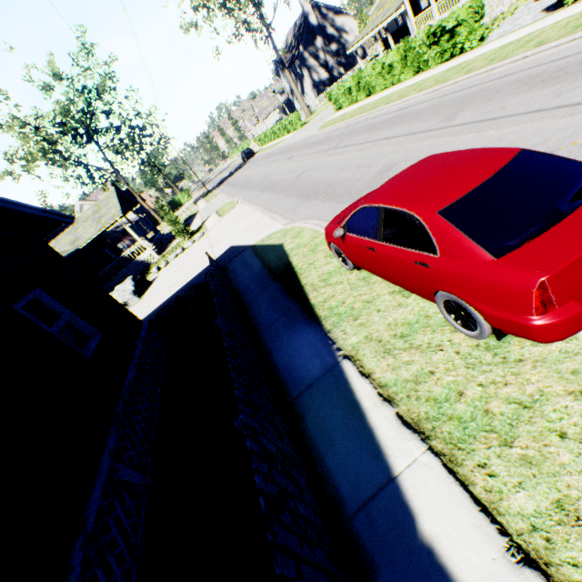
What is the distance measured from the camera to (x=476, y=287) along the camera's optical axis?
2889mm

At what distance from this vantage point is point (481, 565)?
2.21 metres

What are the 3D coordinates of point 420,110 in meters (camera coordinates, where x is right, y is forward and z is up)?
(5.37, 12.05, 7.48)

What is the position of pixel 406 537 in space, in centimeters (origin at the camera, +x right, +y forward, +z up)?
(102, 258, -219)

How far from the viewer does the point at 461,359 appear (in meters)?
3.44

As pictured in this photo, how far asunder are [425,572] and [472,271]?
263 centimetres

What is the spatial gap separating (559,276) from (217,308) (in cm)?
497

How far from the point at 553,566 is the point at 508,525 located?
0.29m

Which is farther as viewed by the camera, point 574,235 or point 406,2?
point 406,2

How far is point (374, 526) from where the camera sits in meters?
2.77

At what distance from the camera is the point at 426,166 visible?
4023mm

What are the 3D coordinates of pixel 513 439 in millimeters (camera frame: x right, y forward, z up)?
(2012, 2633, -1345)

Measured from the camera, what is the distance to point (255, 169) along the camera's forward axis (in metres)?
32.0

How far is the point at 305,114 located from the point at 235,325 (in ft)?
138

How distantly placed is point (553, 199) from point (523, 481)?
2.53 meters

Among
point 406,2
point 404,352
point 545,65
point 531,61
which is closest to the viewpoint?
point 404,352

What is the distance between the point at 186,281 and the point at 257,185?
12.3m

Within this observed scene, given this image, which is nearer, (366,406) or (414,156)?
(366,406)

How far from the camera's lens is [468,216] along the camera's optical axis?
3.00 meters

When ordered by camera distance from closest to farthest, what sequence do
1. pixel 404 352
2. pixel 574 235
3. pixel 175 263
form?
1. pixel 574 235
2. pixel 404 352
3. pixel 175 263

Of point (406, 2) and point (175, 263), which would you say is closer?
point (175, 263)

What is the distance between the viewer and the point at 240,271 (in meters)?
10.3

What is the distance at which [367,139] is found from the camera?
13.6 metres
